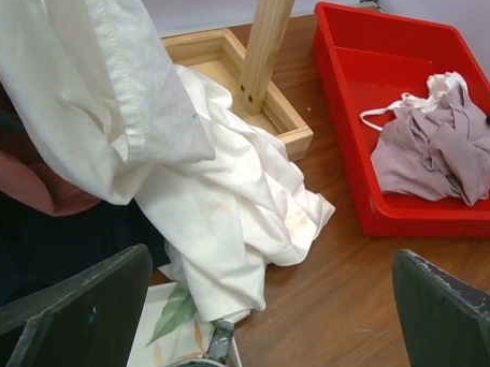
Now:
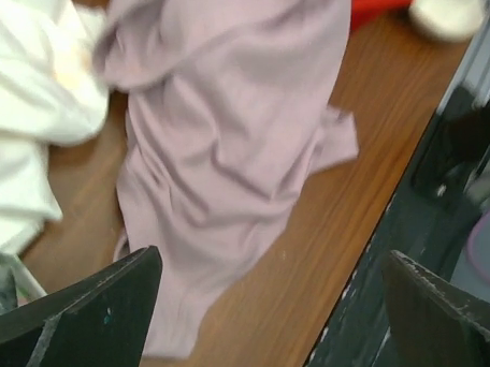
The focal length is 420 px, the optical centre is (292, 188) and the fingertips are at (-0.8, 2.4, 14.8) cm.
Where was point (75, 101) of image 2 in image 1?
[291, 242]
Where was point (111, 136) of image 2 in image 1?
[304, 271]
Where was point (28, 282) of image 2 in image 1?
[233, 346]
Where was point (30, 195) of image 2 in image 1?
[253, 288]
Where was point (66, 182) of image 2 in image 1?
[269, 293]
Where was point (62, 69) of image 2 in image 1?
[289, 222]
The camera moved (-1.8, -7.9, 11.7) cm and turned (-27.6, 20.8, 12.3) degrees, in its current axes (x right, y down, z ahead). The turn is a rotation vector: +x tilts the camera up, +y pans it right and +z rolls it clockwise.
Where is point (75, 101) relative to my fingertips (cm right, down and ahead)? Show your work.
Same point in image 1: (291, 242)
Lens distortion: small
Corrected for the turn = (291, 242) rotated by (27.6, -20.8, -12.3) degrees = (114, 46)
Parallax in y = 46 − 101 = -55 px
Pixels from centre = 46 − 188 = -142 px
Depth = (focal length × move down − pixels from centre × move ahead) ÷ parallax = (420 × (-7.9) − (-142) × 11.7) ÷ (-55) = (-3318 − (-1661.4)) ÷ (-55) = -1656.6 ÷ (-55) = 30.1 cm
Right of the camera ≈ -15.7 cm
Down from the camera ≈ -6.3 cm
From the fingertips = (right, down, depth) − fingertips = (-15.7, -6.3, 30.1) − (-0.8, 2.4, 14.8) = (-14.9, -8.7, 15.3) cm
Between the fingers? no
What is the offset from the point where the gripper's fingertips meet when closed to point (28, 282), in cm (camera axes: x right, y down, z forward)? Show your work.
Same point in image 1: (233, 346)
Lens distortion: small
Corrected for the turn = (233, 346) rotated by (27.6, -20.8, -12.3) degrees = (86, 168)
Parallax in y = 168 − 282 = -114 px
Pixels from centre = 168 − 188 = -20 px
Depth = (focal length × move down − pixels from centre × move ahead) ÷ parallax = (420 × (-7.9) − (-20) × 11.7) ÷ (-114) = (-3318 − (-234)) ÷ (-114) = -3084 ÷ (-114) = 27.1 cm
Right of the camera ≈ -17.3 cm
Down from the camera ≈ 6.2 cm
From the fingertips = (right, down, depth) − fingertips = (-17.3, 6.2, 27.1) − (-0.8, 2.4, 14.8) = (-16.5, 3.8, 12.3) cm
Between the fingers? no
